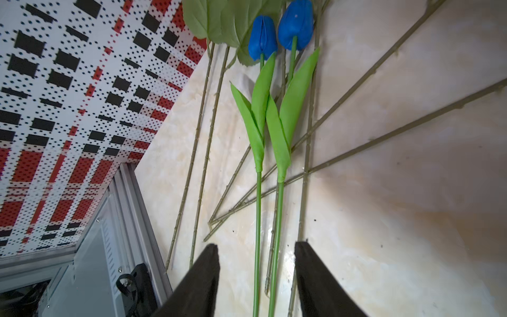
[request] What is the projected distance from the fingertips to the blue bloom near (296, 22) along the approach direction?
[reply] 134 mm
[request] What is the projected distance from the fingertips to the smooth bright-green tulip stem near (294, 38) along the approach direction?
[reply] 135 mm
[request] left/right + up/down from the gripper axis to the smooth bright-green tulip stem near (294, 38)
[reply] 36 mm right, 105 mm up
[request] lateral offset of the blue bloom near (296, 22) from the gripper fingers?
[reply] 36 mm right
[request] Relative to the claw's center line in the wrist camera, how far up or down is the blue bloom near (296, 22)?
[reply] 117 mm up
